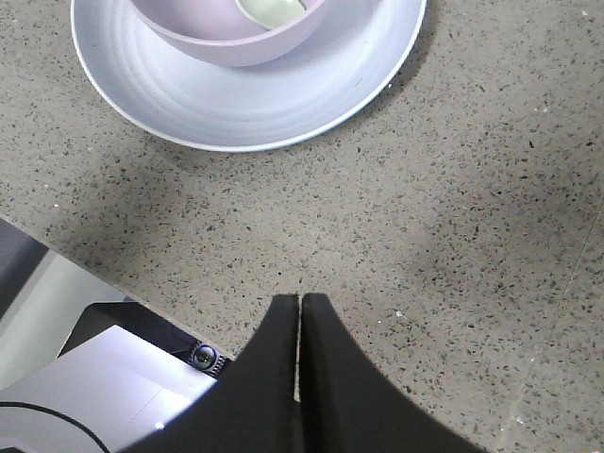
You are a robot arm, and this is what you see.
plate position in the image ... 247,106
the surface at 162,44 z-depth ... 30.5 cm
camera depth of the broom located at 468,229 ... Not found
